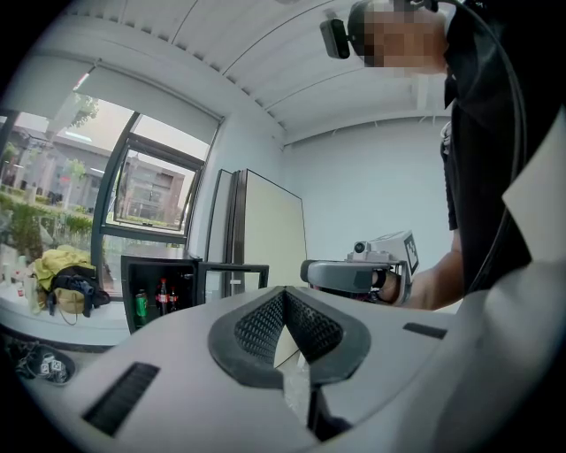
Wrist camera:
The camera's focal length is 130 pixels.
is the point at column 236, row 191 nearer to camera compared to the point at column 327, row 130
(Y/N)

Y

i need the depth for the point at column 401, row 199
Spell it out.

One hundred six centimetres

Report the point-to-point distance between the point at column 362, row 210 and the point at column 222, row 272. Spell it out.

One hundred thirty-eight centimetres

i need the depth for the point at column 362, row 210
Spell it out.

One hundred twenty-nine centimetres

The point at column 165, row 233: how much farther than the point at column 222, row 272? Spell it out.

Forty-two centimetres

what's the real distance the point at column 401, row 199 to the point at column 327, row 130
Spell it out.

One hundred twenty-five centimetres

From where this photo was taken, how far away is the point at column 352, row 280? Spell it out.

Twelve centimetres

